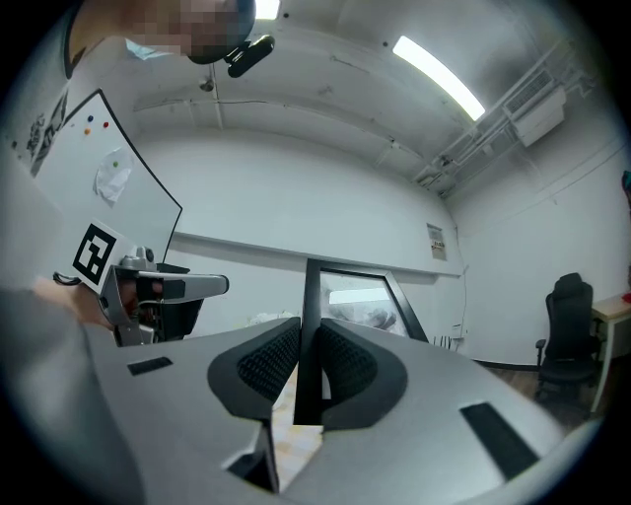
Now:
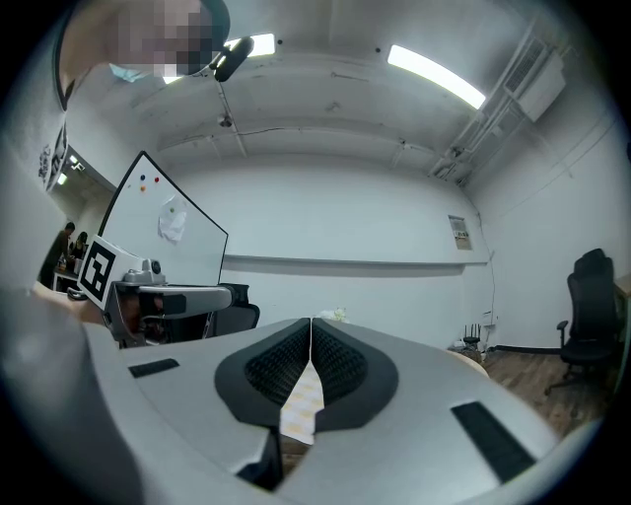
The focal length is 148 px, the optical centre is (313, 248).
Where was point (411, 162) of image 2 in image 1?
[396, 164]
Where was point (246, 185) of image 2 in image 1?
[215, 158]
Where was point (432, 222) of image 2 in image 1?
[410, 227]
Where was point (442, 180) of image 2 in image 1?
[424, 189]
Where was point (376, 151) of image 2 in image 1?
[362, 146]
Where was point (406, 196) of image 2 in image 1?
[387, 197]
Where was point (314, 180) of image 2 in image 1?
[290, 162]
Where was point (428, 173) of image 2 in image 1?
[411, 179]
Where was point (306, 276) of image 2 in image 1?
[265, 268]
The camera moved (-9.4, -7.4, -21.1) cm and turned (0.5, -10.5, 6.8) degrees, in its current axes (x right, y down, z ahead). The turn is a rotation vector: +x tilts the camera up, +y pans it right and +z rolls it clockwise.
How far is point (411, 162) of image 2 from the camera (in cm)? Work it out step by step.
In image 1: (396, 164)
Lens distortion: too large to triangulate
Depth ~ 195.8 cm
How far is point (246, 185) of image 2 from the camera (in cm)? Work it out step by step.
In image 1: (215, 158)
Lens distortion: too large to triangulate
Depth ~ 182.2 cm
